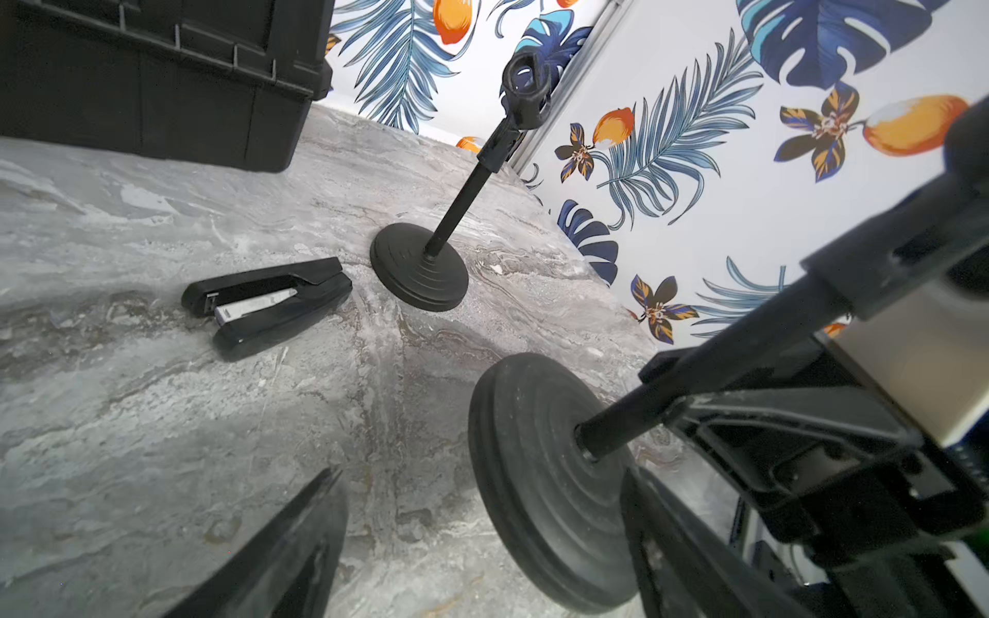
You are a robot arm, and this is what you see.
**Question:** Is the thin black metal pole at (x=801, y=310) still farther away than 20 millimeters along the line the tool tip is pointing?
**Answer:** yes

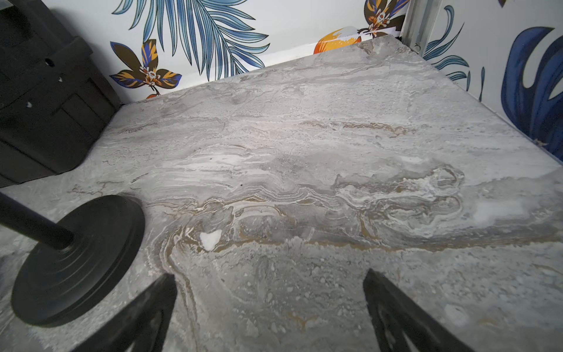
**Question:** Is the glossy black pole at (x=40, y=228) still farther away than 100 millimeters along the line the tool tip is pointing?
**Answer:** no

